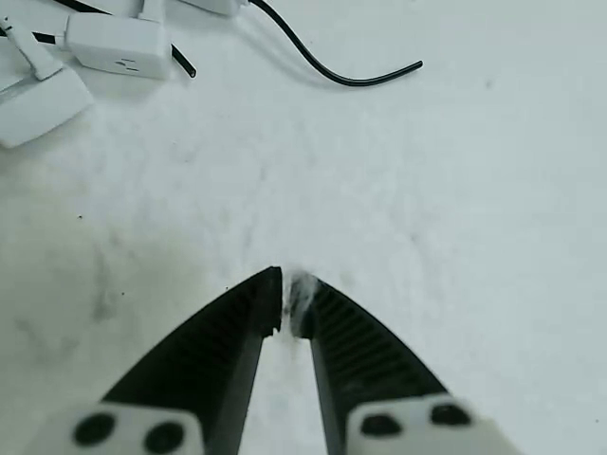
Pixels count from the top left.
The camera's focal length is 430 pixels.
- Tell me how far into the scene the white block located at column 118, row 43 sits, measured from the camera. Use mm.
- 220 mm
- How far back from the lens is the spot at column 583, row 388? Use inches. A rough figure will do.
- 9 in
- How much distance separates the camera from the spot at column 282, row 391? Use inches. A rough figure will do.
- 8 in
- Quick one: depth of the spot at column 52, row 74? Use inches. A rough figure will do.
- 9 in
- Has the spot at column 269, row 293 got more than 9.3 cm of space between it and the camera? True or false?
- true
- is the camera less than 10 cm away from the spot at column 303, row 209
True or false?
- false
